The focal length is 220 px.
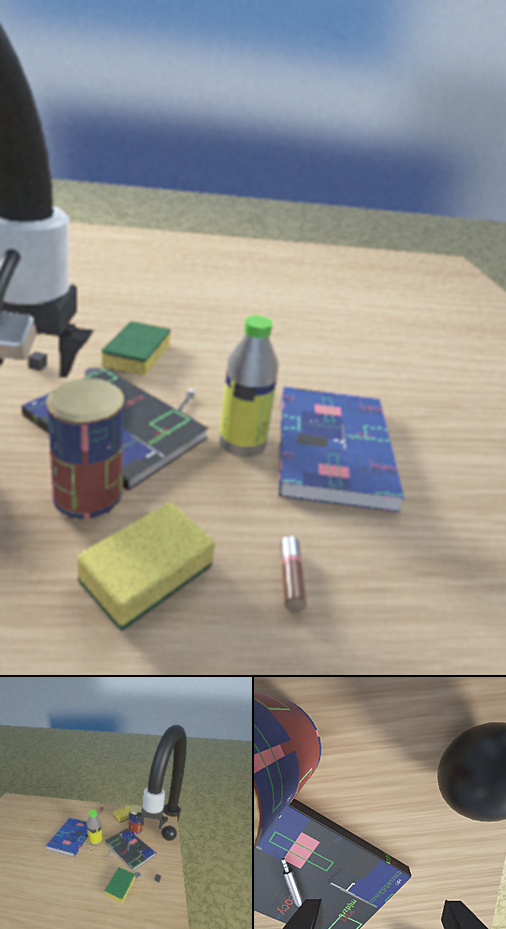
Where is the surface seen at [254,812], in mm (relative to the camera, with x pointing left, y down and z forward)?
(37, 3, 63)

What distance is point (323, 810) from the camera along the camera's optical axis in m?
0.19

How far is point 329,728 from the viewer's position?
0.17m

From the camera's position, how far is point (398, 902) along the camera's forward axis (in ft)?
0.79

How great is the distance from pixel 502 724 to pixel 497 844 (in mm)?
130

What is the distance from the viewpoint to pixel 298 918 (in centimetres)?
9.0

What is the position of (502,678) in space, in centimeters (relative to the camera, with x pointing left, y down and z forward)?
(-8.8, -8.9, 16.5)

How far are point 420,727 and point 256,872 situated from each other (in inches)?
7.54

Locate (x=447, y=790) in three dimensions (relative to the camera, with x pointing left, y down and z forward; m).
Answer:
(-0.045, -0.008, 0.147)

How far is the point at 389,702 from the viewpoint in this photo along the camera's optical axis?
0.538ft

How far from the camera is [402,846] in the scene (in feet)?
0.70

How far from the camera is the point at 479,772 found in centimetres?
12.7

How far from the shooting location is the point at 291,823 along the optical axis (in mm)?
178

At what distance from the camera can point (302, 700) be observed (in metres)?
0.16
